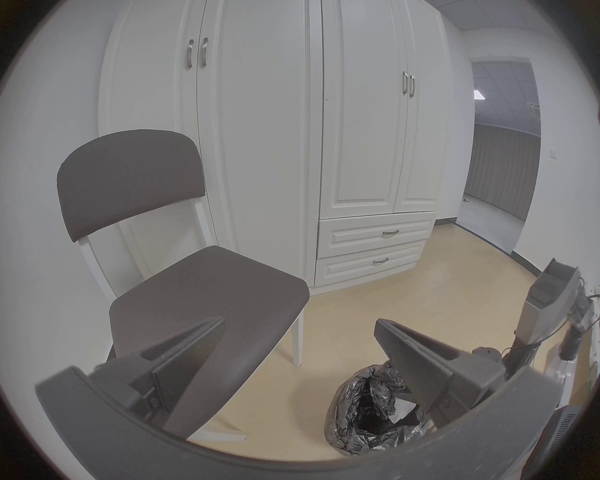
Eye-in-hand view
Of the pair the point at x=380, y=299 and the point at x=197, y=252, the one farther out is the point at x=380, y=299.
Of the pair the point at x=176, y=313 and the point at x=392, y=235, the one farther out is the point at x=392, y=235.
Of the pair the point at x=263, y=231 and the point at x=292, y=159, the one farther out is the point at x=263, y=231.
